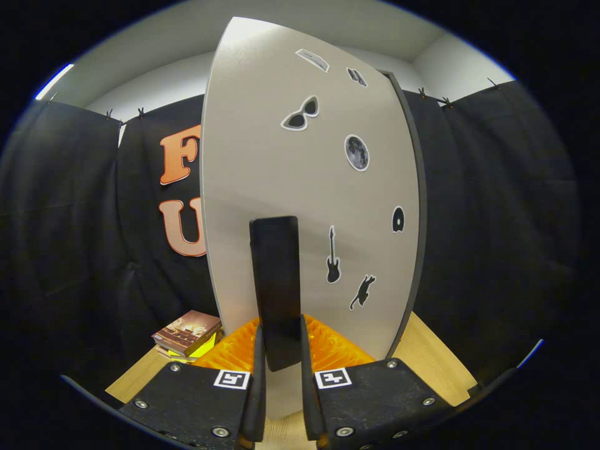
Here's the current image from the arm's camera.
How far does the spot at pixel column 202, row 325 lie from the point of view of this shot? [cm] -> The camera sees the spot at pixel column 202, row 325 at a depth of 55.7 centimetres.
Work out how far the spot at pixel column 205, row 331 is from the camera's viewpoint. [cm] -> The spot at pixel column 205, row 331 is at a depth of 53.0 centimetres.
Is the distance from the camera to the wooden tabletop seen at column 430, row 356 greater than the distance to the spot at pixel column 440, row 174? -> No
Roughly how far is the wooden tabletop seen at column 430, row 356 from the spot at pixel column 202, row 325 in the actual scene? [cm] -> The wooden tabletop seen at column 430, row 356 and the spot at pixel column 202, row 325 sit about 85.0 centimetres from each other.
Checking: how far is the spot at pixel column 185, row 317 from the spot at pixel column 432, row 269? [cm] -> Taking depth into account, the spot at pixel column 185, row 317 and the spot at pixel column 432, row 269 are 117.7 centimetres apart.
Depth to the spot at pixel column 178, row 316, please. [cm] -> The depth of the spot at pixel column 178, row 316 is 74.6 centimetres.
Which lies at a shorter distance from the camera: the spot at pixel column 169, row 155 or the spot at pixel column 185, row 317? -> Between the spot at pixel column 169, row 155 and the spot at pixel column 185, row 317, the one closer to the camera is the spot at pixel column 185, row 317.
